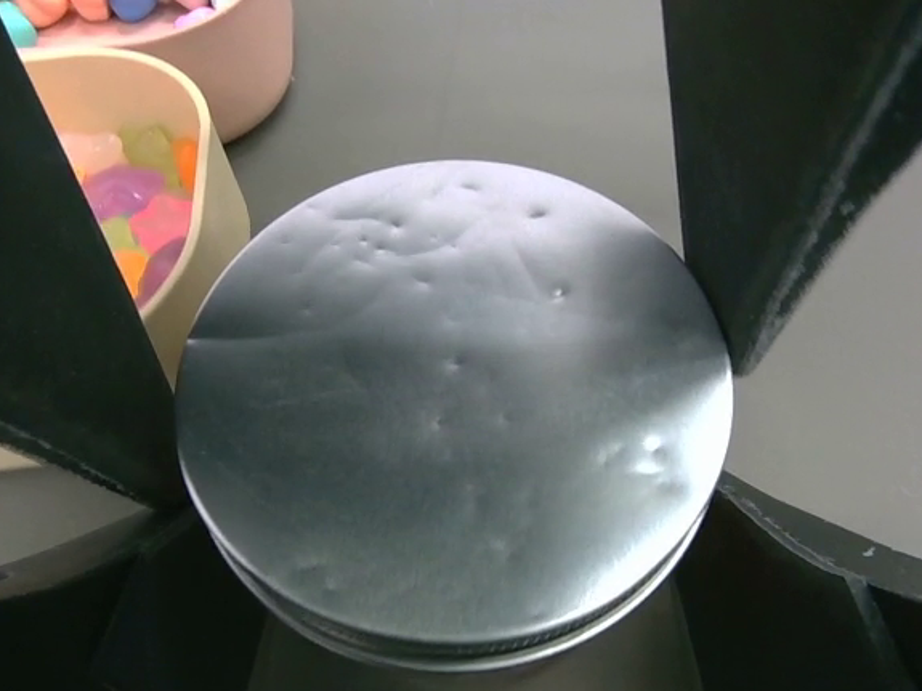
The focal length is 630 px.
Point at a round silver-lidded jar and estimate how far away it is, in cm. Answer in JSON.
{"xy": [456, 380], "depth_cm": 8.9}
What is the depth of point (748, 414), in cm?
15.7
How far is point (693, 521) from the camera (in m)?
0.080
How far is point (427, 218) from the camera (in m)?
0.104
